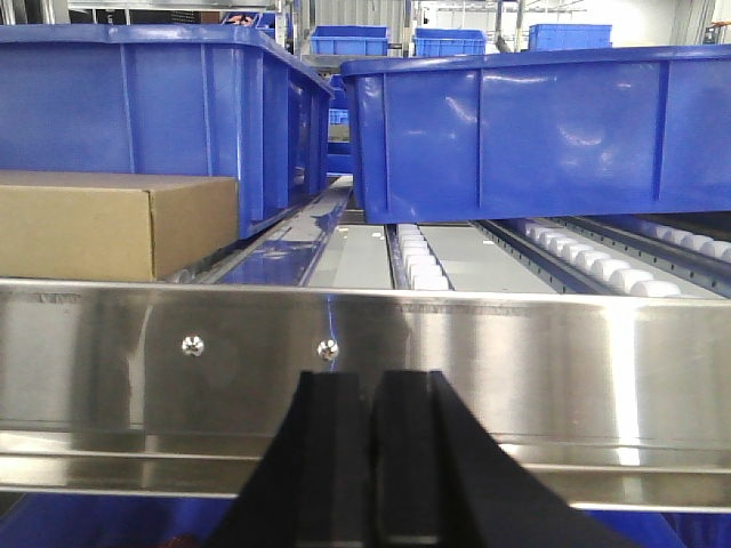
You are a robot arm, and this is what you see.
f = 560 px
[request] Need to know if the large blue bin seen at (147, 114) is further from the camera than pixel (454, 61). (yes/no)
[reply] No.
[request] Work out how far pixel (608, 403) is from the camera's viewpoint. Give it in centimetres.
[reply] Around 24.3 centimetres.
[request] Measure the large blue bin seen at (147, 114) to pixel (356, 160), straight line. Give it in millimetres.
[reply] They're about 225 millimetres apart.
